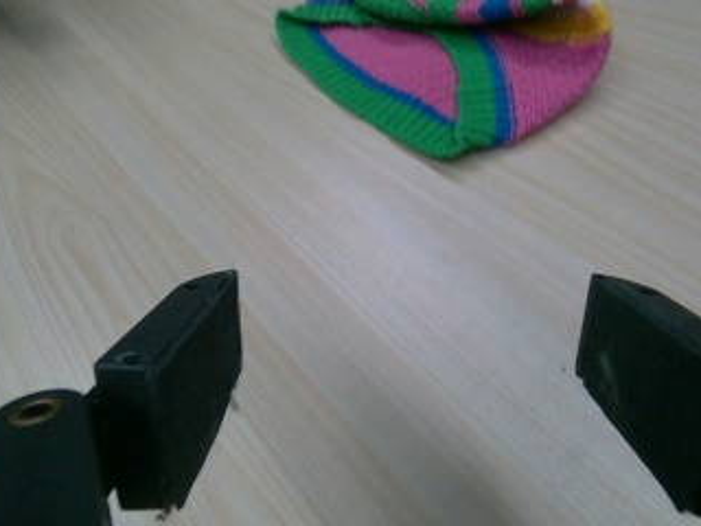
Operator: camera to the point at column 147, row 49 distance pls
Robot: 0.278 m.
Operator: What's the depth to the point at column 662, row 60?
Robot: 0.222 m.
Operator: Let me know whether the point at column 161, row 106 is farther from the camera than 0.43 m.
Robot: No.
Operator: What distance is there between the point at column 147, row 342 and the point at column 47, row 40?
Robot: 0.315 m.
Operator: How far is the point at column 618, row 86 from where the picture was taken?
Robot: 0.215 m.
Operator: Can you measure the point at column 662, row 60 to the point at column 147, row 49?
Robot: 0.274 m.
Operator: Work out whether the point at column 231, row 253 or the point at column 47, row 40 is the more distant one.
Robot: The point at column 47, row 40.
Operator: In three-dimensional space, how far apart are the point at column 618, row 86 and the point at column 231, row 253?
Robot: 0.190 m.
